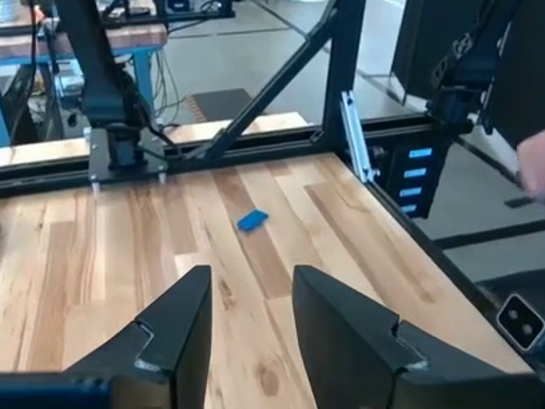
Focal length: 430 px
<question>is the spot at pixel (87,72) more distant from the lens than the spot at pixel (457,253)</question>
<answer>Nope</answer>
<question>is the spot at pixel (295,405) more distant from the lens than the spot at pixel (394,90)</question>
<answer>Nope</answer>
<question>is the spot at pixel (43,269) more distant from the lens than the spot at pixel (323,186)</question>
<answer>Nope</answer>
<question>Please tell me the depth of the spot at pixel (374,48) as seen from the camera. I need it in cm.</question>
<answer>384.9 cm</answer>
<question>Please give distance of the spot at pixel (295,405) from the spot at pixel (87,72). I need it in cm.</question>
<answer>51.0 cm</answer>
